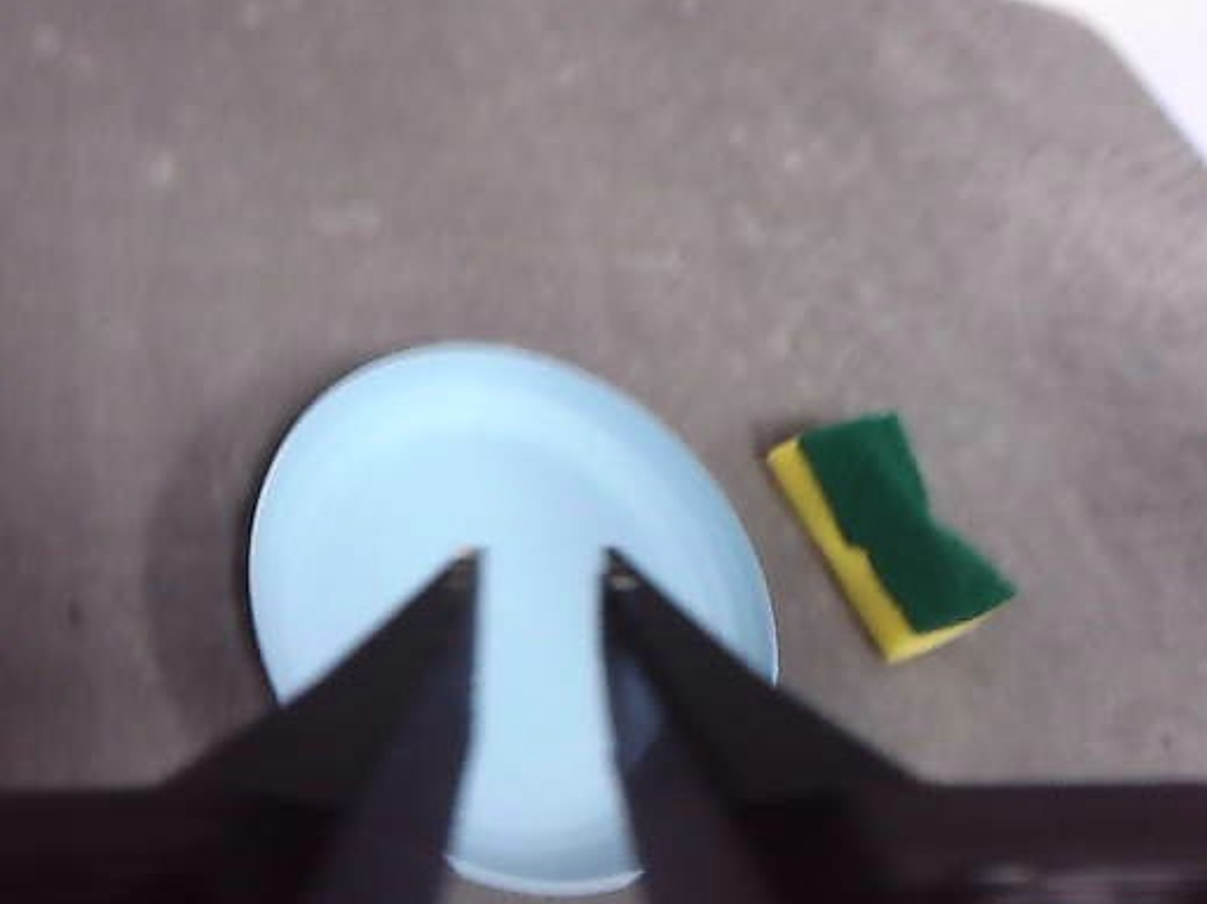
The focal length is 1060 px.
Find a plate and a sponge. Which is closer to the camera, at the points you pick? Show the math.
Plate: pixel (479, 464), depth ≈ 42.8 cm
Sponge: pixel (898, 539), depth ≈ 48.0 cm
Depths: 42.8 < 48.0
Answer: plate
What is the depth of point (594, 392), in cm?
45.4
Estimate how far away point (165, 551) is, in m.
0.36
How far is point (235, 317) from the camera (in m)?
0.42
